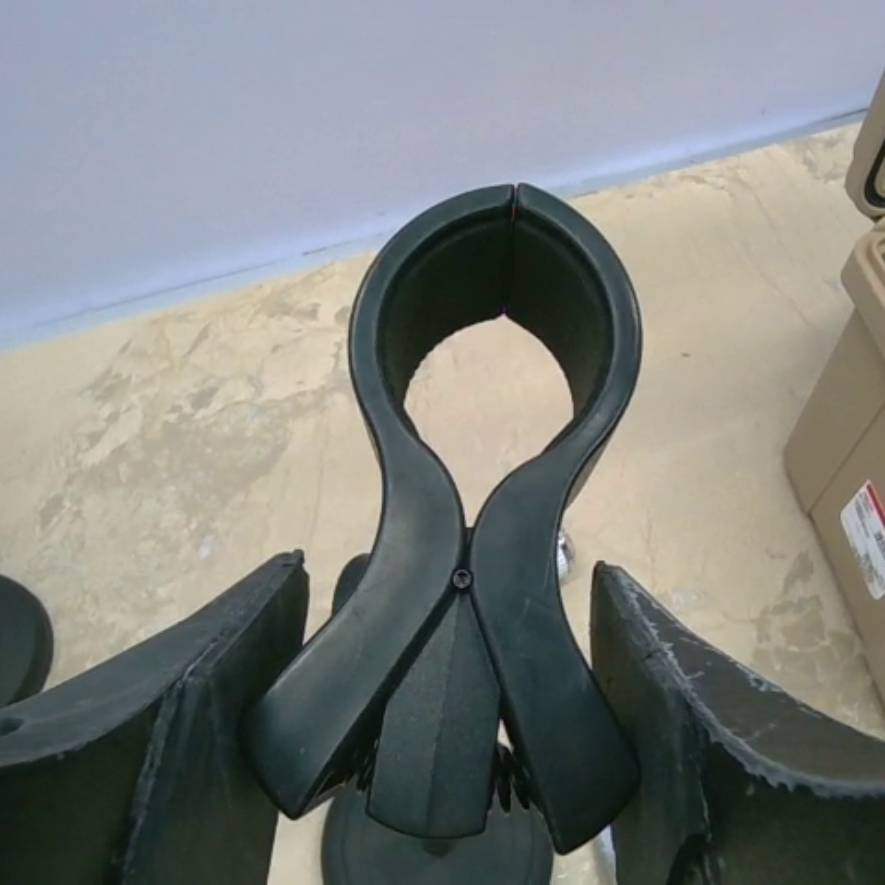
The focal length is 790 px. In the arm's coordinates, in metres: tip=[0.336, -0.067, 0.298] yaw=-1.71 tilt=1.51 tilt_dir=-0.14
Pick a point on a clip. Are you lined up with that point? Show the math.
Clip: at (495, 353)
Going straight down, the gripper lands at: (451, 875)
Gap right in the picture ≈ 0.022 m
Gap up in the picture ≈ 0.335 m
Picture right, in the arm's axes = (cos(yaw), sin(yaw)) = (cos(-1.71), sin(-1.71)) = (-0.139, -0.990)
Picture up, in the arm's axes = (-sin(yaw), cos(yaw)) = (0.990, -0.139)
Move = gap right × picture right + gap up × picture up = 0.022 × (-0.139, -0.990) + 0.335 × (0.990, -0.139) = (0.329, -0.068) m
Target = tip + move = (0.336, -0.067) + (0.329, -0.068) = (0.665, -0.135) m
Distance to move = √(0.329² + (-0.068)²) = 0.336 m
Lined up (within 0.02 m)? 0.336 ≥ 0.02, so no
